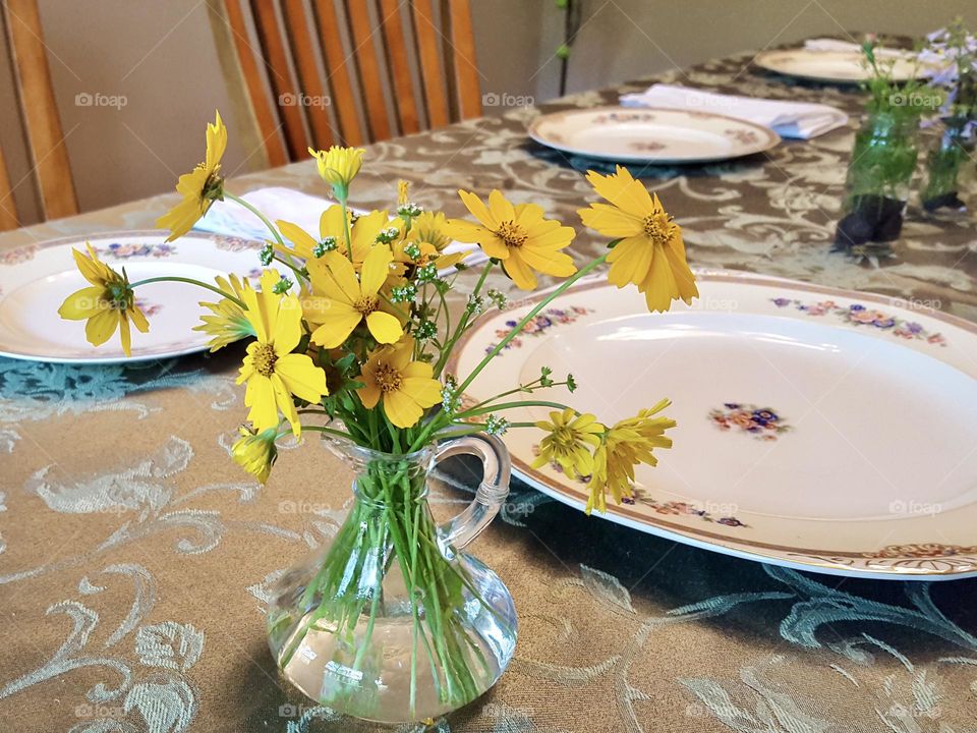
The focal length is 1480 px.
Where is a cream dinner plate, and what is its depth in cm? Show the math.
Pixel: (651, 135)
Edges: (529, 129), (780, 139)
Size in pixels = sqrt((780 - 529)^2 + (139 - 129)^2) = 251 px
Real size: about 22.8 cm
Depth = focal length * real size / size in pixels = 1480 * 22.8 / 251 = 134.4 cm
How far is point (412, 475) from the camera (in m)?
0.614
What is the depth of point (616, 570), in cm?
71.5
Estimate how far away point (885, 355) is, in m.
0.897
